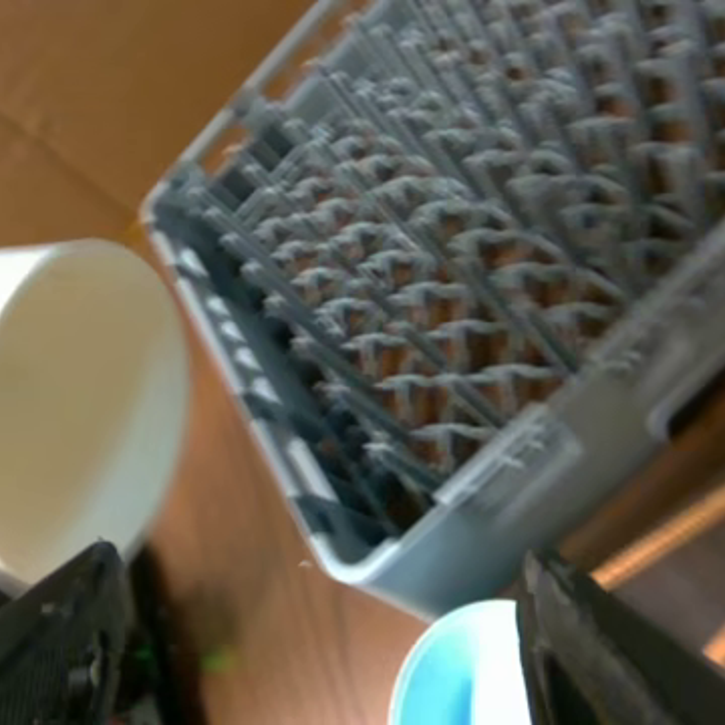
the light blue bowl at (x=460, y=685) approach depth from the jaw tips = 17.2 centimeters
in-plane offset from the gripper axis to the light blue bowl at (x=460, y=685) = right 7.8 centimeters, down 23.1 centimeters
